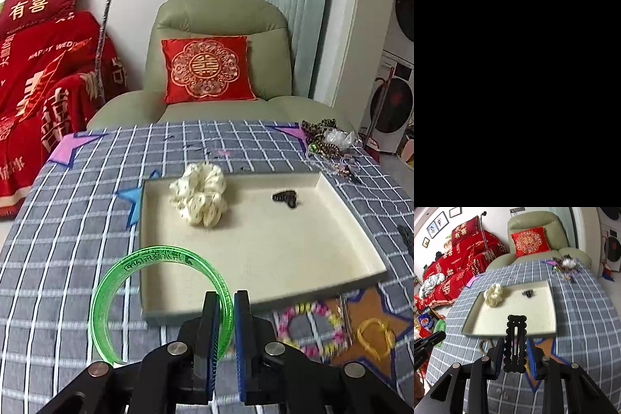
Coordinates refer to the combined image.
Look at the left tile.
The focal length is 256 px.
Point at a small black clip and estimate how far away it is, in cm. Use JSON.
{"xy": [286, 198], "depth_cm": 37.4}
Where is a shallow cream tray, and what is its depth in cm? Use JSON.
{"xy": [370, 240], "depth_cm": 30.7}
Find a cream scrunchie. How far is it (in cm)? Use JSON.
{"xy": [202, 194], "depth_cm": 30.9}
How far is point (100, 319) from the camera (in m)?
0.12
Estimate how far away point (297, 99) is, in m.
1.05
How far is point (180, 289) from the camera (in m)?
0.27
